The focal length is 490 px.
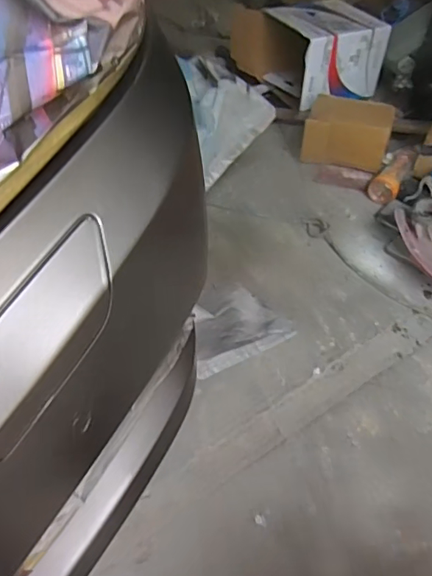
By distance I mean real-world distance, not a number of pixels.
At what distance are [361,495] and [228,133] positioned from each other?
674 millimetres

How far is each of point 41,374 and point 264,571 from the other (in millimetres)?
517

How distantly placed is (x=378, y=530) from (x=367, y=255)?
538 mm

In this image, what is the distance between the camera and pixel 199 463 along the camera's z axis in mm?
749

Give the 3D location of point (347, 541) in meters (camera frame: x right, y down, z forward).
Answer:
(0.185, 0.356, 0.686)

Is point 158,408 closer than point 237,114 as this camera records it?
Yes

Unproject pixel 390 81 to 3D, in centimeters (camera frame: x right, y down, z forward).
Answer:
(47.0, -55.6, 131.4)

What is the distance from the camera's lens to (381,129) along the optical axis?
3.593 ft

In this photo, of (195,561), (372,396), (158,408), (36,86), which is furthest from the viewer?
(372,396)

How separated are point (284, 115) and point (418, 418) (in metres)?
0.81

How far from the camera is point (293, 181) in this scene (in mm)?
1177

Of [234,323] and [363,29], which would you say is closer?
[234,323]

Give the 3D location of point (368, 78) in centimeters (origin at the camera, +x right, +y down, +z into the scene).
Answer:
(39.5, -54.2, 125.8)

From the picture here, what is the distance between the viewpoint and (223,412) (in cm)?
80.0

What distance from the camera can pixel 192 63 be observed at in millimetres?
886

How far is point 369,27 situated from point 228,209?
0.58 meters

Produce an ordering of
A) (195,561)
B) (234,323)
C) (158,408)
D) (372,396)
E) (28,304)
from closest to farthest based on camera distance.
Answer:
(28,304)
(158,408)
(195,561)
(372,396)
(234,323)

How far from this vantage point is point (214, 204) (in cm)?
111.7

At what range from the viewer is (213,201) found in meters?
1.12

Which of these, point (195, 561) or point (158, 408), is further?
point (195, 561)

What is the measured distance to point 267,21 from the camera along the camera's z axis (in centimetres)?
127.7

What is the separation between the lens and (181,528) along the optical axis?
69.2 centimetres

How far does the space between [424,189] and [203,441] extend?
0.71 meters
